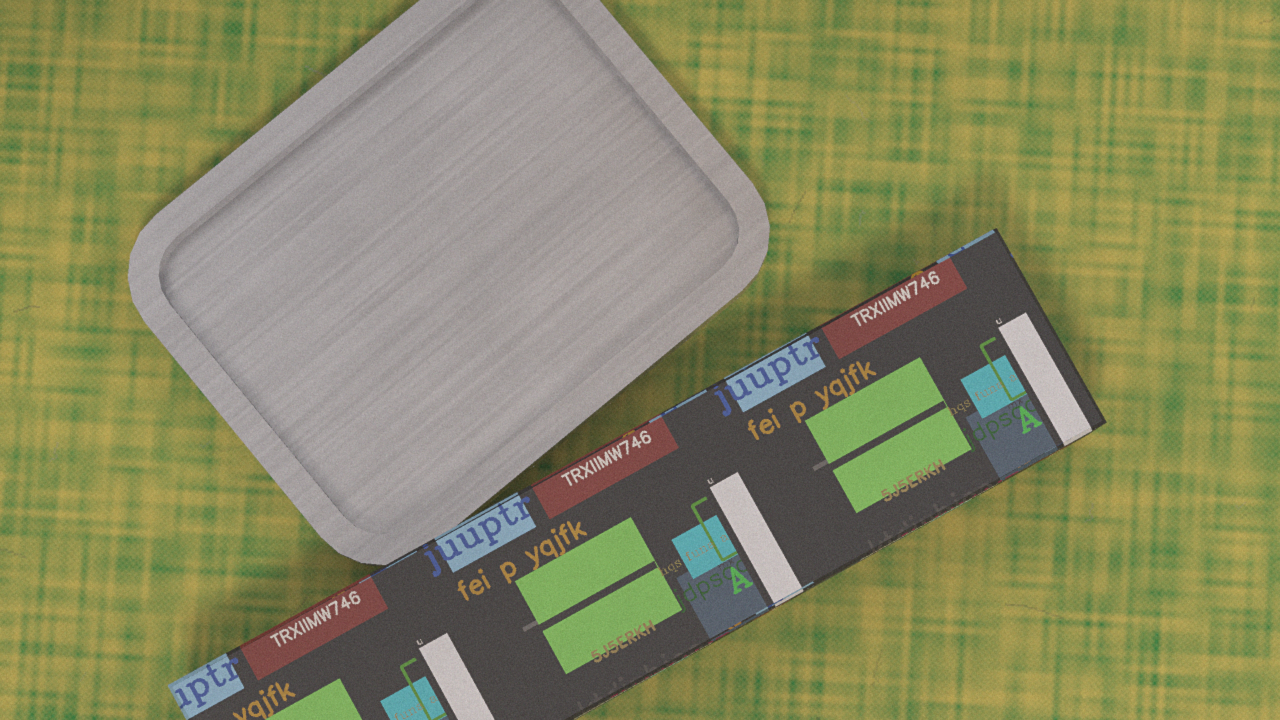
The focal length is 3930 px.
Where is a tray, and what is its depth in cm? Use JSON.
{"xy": [447, 262], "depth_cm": 86.6}
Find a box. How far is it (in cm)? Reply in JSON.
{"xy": [687, 517], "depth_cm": 82.7}
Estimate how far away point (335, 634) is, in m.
0.825
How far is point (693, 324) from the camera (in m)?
0.856
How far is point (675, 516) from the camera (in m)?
0.827
